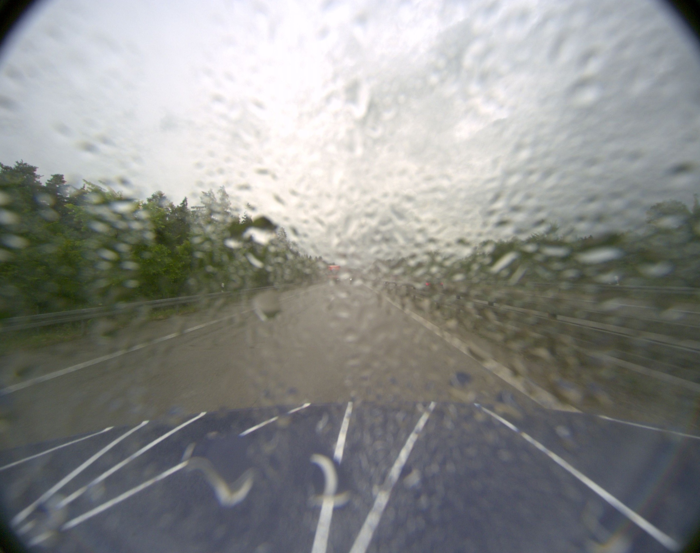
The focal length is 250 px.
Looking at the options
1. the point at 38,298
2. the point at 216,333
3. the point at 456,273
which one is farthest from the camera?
the point at 456,273

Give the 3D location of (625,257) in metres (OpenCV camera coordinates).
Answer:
(20.49, -1.64, 18.40)

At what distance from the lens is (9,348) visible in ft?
20.3

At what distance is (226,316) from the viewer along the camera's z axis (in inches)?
436

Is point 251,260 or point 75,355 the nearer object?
point 75,355

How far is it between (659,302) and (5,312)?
2787 cm

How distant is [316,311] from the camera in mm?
11612

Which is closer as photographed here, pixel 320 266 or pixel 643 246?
pixel 643 246

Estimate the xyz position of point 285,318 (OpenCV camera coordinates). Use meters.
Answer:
(-2.65, 1.58, 9.81)

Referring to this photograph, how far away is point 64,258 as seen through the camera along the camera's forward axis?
931cm

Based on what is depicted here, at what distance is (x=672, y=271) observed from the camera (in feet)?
46.2

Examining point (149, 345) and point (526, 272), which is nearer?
point (149, 345)

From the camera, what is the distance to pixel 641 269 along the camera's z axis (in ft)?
52.0

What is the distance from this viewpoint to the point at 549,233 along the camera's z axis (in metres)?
23.5

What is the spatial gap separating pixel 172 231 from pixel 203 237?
472 cm

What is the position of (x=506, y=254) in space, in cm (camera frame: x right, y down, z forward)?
(1971, -310, 3129)

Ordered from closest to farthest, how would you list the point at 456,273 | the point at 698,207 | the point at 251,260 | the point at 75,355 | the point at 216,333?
the point at 75,355
the point at 216,333
the point at 698,207
the point at 251,260
the point at 456,273

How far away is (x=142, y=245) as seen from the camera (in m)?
13.0

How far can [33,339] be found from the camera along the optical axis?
7.23 m

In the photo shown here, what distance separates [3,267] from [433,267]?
2343 inches

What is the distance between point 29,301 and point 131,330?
3.52 meters

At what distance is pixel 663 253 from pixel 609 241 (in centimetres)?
577

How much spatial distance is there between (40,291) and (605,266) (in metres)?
32.1
